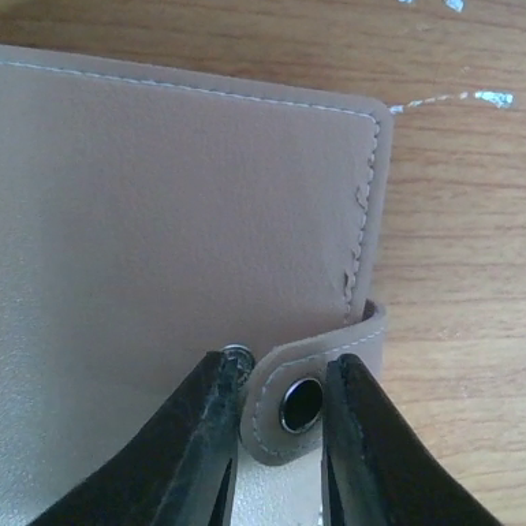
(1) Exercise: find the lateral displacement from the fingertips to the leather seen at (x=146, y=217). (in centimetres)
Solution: Best guess: 2.4 cm to the left.
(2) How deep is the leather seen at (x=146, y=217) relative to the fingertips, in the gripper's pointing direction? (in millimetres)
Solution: 7 mm ahead.
